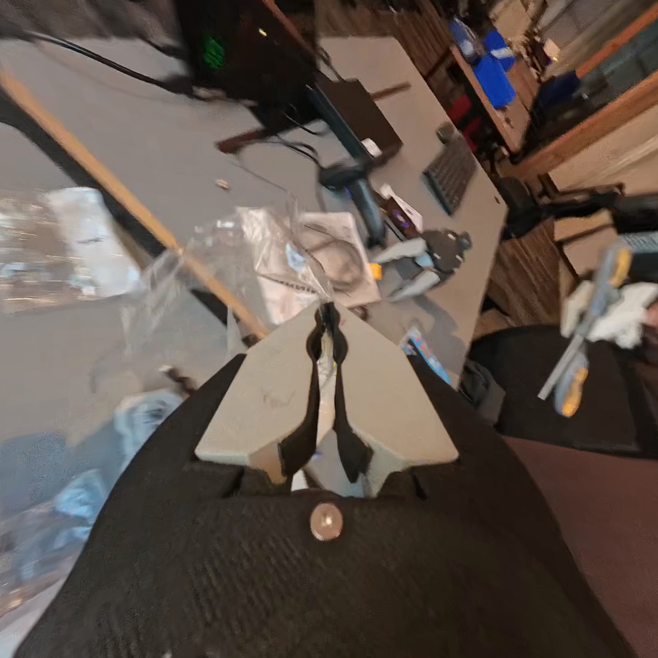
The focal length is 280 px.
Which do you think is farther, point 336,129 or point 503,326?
point 503,326

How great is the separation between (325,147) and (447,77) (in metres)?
4.213

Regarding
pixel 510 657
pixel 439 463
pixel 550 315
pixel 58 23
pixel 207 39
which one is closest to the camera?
pixel 510 657

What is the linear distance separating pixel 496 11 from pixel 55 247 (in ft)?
23.525

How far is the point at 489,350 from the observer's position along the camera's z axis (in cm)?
110.6

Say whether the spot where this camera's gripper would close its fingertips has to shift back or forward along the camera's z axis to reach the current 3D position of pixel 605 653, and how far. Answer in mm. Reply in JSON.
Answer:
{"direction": "back", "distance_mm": 113}

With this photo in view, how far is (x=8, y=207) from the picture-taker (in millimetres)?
302

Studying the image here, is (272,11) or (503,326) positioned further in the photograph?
(503,326)

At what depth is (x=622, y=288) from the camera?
0.331 meters

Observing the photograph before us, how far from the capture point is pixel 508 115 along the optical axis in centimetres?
195.5

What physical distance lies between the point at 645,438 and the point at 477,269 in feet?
2.105

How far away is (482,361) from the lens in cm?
110.7

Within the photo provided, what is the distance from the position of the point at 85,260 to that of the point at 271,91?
0.426 m

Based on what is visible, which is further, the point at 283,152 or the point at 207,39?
the point at 283,152

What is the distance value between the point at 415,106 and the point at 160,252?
965 millimetres

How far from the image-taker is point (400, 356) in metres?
0.095

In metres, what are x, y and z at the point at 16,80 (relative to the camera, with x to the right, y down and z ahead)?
(-0.324, -0.257, 0.286)

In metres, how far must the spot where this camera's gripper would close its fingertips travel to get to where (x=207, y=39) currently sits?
0.467

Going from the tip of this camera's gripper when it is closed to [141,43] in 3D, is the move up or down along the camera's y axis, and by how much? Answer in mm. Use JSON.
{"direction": "up", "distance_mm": 372}

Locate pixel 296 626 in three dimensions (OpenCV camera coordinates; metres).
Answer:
(-0.005, 0.042, 0.039)

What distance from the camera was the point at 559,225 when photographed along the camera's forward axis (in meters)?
4.998

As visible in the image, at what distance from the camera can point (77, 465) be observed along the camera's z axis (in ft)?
0.926

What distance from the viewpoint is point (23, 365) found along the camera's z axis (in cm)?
28.1

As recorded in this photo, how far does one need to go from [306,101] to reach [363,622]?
74.2 centimetres

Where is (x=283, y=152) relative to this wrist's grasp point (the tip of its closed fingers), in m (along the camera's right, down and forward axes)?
(-0.078, -0.292, 0.328)

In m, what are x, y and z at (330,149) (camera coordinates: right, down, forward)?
(0.002, -0.365, 0.562)

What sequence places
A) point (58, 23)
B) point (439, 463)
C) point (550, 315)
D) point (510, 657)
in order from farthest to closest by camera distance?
1. point (550, 315)
2. point (58, 23)
3. point (439, 463)
4. point (510, 657)
